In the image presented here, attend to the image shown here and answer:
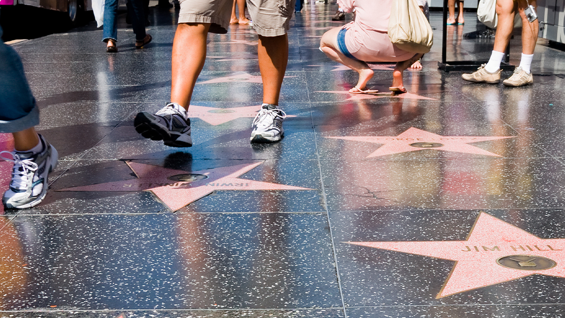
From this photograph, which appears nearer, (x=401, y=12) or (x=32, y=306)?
(x=32, y=306)

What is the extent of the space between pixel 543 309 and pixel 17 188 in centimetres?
203

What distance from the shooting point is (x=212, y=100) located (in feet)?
19.9

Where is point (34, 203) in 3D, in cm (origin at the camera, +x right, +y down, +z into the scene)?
(-99, 18, 325)

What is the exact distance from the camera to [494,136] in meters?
4.67

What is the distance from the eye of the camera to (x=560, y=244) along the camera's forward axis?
2787 millimetres

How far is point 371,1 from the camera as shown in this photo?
626cm

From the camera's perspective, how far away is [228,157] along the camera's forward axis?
165 inches

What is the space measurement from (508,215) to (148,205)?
140 cm

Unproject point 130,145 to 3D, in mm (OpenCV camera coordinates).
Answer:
(-834, -76, 4504)

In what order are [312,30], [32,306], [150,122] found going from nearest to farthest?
[32,306] → [150,122] → [312,30]

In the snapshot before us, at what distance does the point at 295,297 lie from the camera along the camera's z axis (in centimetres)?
232

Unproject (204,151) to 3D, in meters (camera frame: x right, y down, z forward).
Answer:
(-0.41, -0.04, 4.34)

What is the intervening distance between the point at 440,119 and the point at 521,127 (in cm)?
50

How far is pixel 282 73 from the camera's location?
4.65m

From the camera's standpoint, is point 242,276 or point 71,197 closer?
point 242,276

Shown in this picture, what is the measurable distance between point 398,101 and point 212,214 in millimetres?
3070

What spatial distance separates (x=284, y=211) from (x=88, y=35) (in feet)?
33.0

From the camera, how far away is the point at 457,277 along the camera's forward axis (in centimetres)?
248

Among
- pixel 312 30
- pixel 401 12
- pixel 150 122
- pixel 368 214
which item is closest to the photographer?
pixel 368 214

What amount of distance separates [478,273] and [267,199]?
110 centimetres

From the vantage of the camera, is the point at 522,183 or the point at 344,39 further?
the point at 344,39

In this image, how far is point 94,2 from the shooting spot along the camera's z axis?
35.7ft
